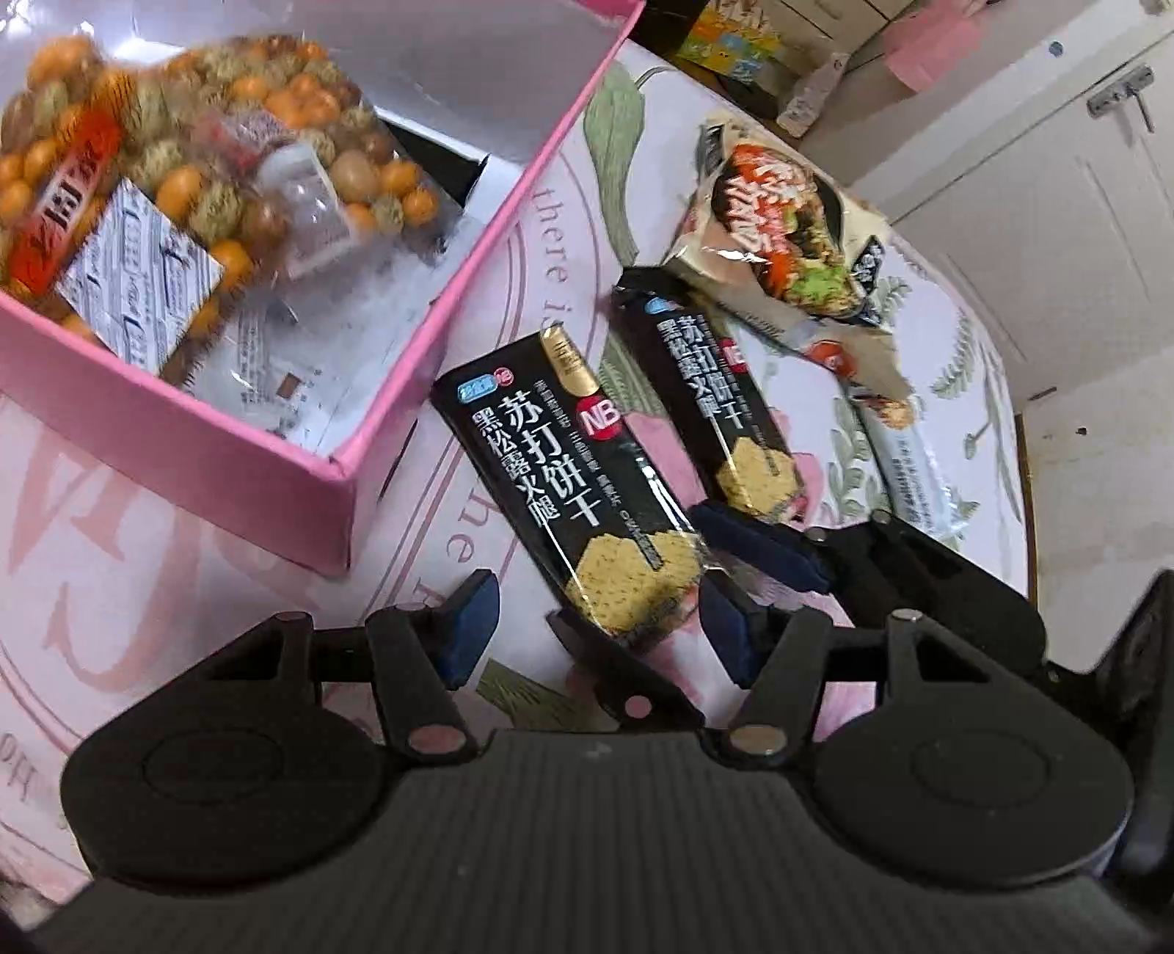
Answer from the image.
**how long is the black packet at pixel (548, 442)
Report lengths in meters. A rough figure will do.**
approximately 0.11 meters

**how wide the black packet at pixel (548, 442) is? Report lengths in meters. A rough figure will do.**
approximately 0.05 meters

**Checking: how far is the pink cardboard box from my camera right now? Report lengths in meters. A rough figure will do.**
approximately 0.19 meters

